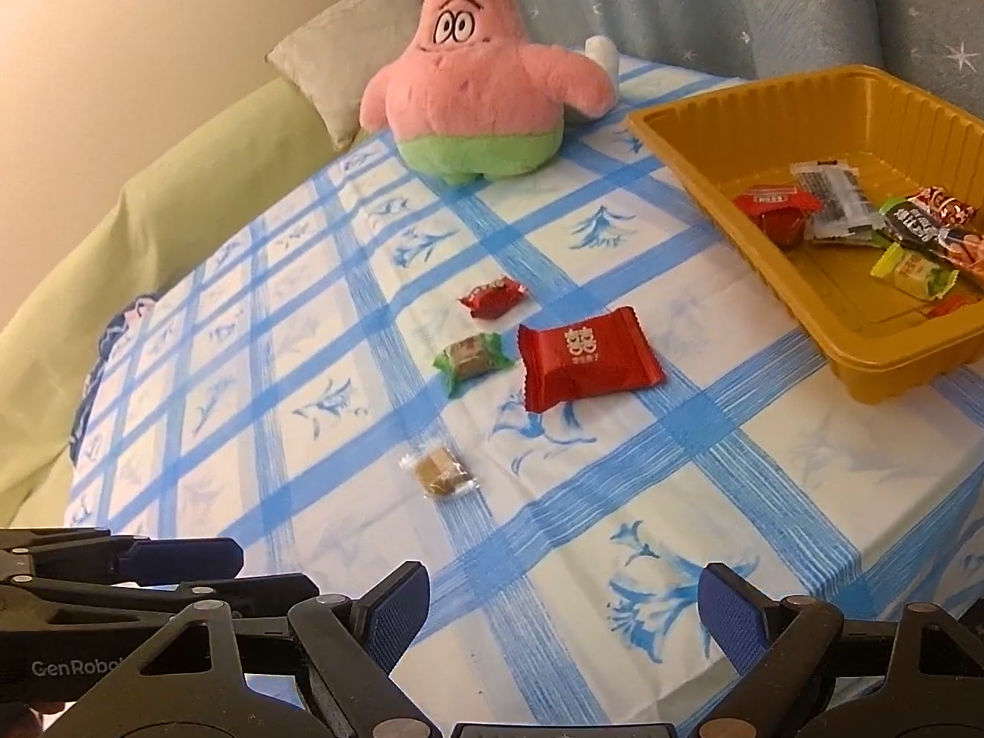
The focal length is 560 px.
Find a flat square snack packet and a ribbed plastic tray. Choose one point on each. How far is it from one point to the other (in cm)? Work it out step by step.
Flat square snack packet: at (587, 366), depth ≈ 26.0 cm
Ribbed plastic tray: at (930, 118), depth ≈ 26.6 cm
Difference across the image ≈ 29.5 cm
Depth difference = 26.6 − 26.0 = 0.6 cm
Distance = √(difference across the image² + depth difference²) = √(29.5² + 0.6²) = 29.5 cm
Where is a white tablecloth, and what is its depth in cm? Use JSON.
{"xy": [752, 489], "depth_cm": 21.8}
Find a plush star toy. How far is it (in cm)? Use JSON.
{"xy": [468, 102], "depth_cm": 37.8}
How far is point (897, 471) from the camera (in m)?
0.199
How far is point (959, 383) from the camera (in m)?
0.210
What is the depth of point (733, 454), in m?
0.231
